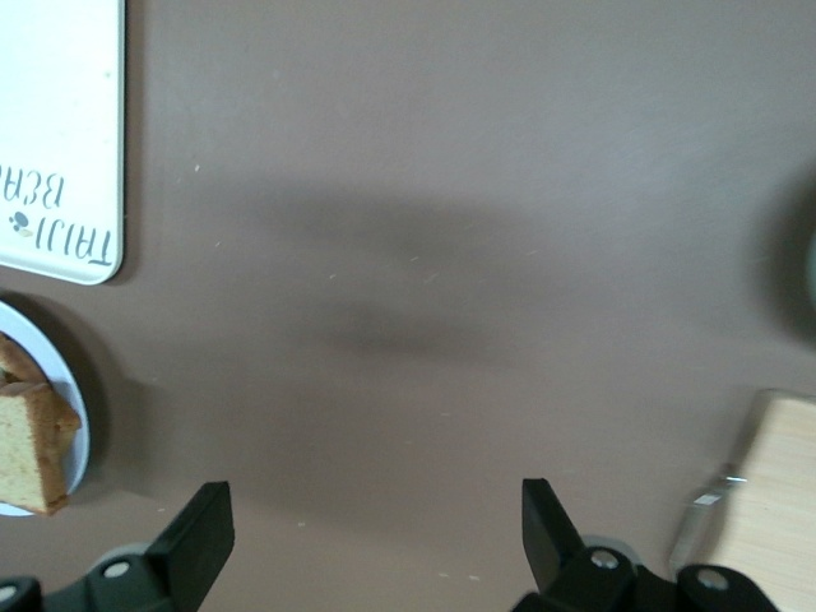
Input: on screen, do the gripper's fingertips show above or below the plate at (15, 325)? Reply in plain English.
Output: In the camera image, the gripper's fingertips are below the plate at (15, 325).
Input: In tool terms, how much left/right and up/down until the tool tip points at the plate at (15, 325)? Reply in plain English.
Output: 324 millimetres left and 15 millimetres up in the gripper's frame.
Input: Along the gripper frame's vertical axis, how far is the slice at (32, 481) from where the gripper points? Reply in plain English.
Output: For the arm to point straight at the slice at (32, 481), its up/down shift in the gripper's frame is 110 millimetres down.
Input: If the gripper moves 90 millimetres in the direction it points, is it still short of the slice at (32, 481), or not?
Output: Yes
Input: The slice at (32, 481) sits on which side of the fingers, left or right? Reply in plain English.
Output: Left, that's it.
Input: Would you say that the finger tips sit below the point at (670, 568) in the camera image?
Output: No.
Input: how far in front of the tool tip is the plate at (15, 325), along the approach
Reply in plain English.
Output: 260 millimetres or so.
